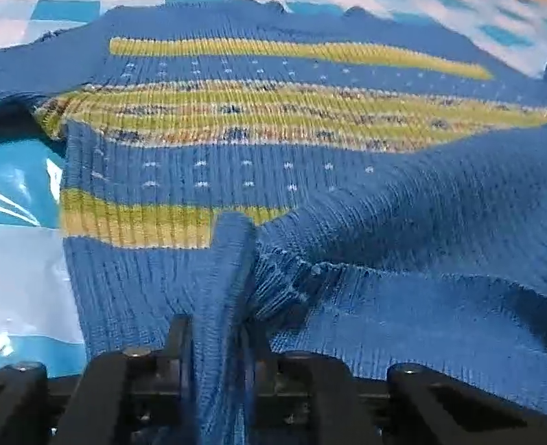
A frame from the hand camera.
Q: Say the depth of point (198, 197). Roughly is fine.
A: ~0.22 m
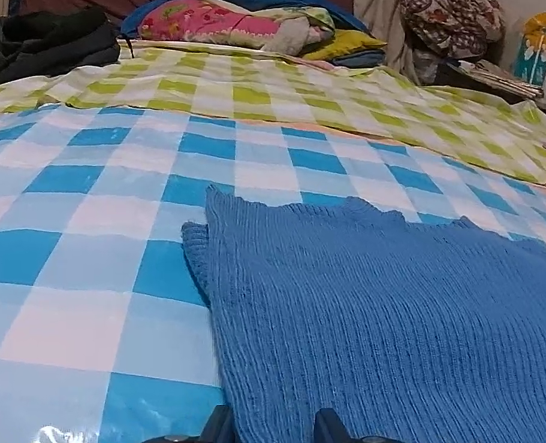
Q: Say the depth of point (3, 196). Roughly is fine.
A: ~0.30 m
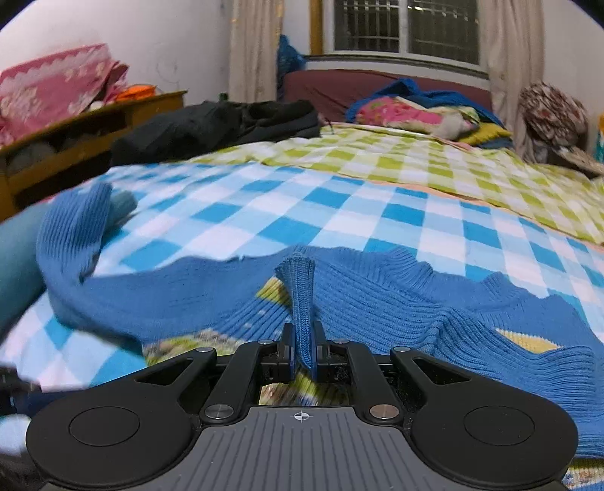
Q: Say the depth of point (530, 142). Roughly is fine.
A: ~1.27 m
